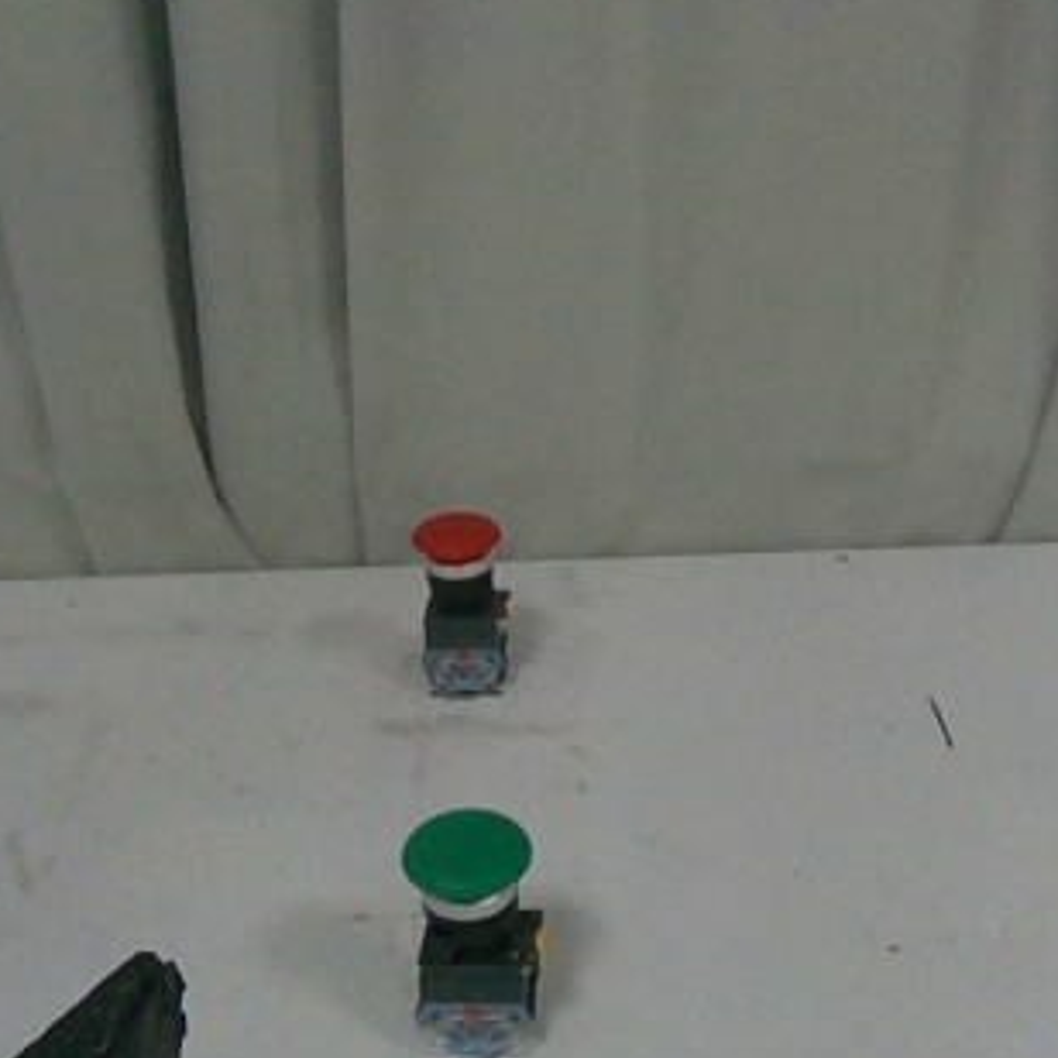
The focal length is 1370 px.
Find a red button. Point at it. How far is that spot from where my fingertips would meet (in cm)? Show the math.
Where the fingertips would meet: at (684, 958), depth ≈ 10.0 cm
Red button: at (462, 534), depth ≈ 58.7 cm
Ahead = object depth - fingertip depth = 58.7 - 10.0 = 48.7 cm
Right of the fingertips ≈ -5.7 cm
Down from the fingertips ≈ -7.3 cm
Total distance = √(ahead² + right² + down²) = √(48.7² + (-5.7)² + (-7.3)²) = 49.6 cm
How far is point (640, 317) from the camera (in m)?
0.638
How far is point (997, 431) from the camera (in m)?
0.685
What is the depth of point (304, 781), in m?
0.567
